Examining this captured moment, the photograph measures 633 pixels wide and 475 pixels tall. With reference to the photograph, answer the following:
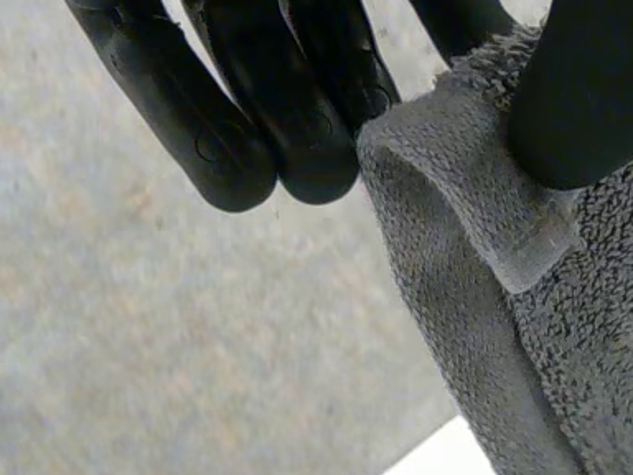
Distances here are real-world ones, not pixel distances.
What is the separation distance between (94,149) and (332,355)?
0.331 m

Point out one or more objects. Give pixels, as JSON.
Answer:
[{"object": "towel", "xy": [473, 182]}]

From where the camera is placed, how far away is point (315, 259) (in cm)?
71.9

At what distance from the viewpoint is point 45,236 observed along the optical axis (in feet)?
2.214

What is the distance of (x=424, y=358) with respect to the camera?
751mm

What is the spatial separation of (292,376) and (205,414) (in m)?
0.100

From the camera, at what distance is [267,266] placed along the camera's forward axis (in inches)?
28.02

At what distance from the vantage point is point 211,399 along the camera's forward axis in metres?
0.718

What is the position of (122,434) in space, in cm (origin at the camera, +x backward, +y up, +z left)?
(-70.8, -20.5, 19.9)

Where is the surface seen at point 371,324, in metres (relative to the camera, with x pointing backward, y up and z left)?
(-0.737, -0.098, -0.064)

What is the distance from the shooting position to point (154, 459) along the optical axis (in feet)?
2.350

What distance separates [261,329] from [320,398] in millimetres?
105

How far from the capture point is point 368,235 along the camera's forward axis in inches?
28.59

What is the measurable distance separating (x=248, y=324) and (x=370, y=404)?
16.9cm

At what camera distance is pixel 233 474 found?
73.1 centimetres
